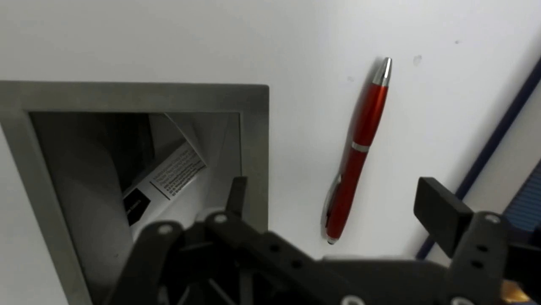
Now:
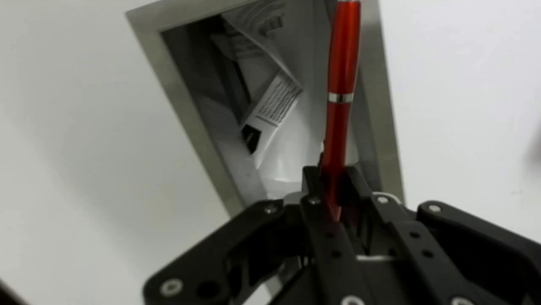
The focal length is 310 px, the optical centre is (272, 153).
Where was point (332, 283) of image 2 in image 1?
on the gripper
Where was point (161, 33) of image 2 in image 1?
[29, 113]
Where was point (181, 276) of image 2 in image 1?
on the gripper
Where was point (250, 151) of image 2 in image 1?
[129, 222]
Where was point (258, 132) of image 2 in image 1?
[148, 200]
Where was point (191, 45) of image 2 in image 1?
[77, 115]
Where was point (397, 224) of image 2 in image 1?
on the gripper
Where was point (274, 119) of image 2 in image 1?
[168, 190]
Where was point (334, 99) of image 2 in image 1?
moved
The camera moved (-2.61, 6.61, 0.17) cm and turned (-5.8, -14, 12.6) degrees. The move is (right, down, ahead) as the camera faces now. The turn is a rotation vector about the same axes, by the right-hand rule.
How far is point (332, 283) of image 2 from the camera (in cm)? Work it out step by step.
In image 1: it moves with the camera, so can't triangulate
Depth by eye ≈ 7.5 cm
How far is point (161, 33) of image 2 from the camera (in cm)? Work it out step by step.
In image 1: (29, 113)
Lens distortion: small
Corrected for the turn = (29, 113) rotated by (5.8, 14, -12.6) degrees = (126, 128)
Shift in y = 128 − 33 = 95 px
Pixels from centre = 128 − 153 = -25 px
Depth = (focal length × move down − pixels from centre × move ahead) ÷ shift = (310 × 6.61 − (-25) × 0.17) ÷ 95 = (2049.1 − (-4.25)) ÷ 95 = 2053.35 ÷ 95 = 21.6 cm
